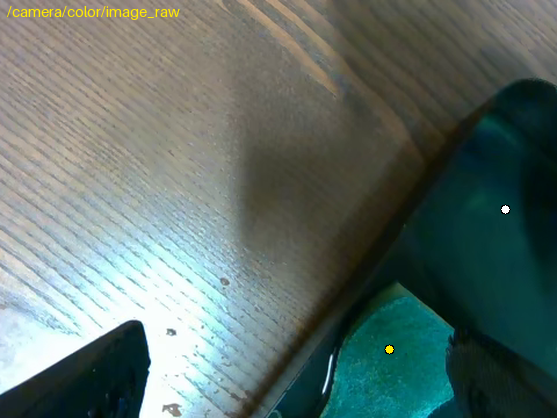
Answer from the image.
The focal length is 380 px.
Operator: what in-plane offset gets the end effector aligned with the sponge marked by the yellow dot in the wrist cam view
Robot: Right 4.5 centimetres and down 6.9 centimetres.
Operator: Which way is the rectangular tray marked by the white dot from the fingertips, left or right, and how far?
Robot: Right 12.2 centimetres.
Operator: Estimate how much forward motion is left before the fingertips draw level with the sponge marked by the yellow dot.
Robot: About 6.3 centimetres.
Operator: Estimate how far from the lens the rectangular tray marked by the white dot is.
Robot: About 22.0 centimetres.
